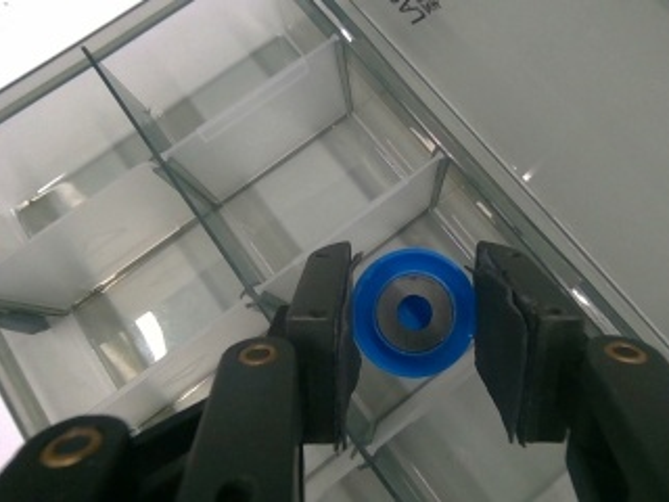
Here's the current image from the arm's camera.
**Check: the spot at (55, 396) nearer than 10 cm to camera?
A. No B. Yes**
A

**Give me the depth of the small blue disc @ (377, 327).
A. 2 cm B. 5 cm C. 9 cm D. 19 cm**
C

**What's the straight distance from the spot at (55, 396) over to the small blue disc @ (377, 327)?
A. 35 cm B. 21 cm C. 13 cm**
C

